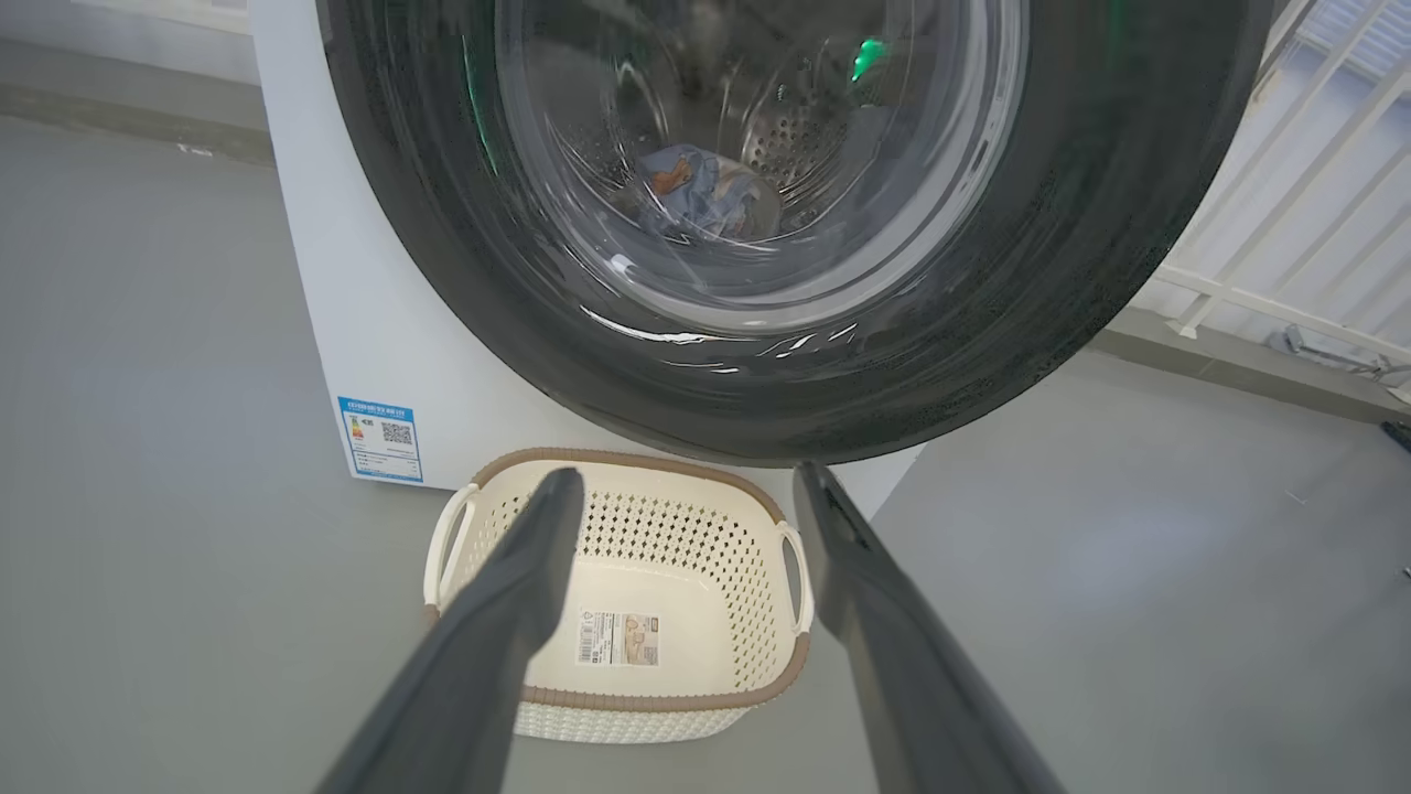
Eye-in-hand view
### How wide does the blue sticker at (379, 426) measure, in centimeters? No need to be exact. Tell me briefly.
A gripper closing on the blue sticker at (379, 426) needs an opening of about 7 centimeters.

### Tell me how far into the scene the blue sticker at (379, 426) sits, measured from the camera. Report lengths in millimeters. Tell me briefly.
The blue sticker at (379, 426) sits 491 millimeters from the camera.

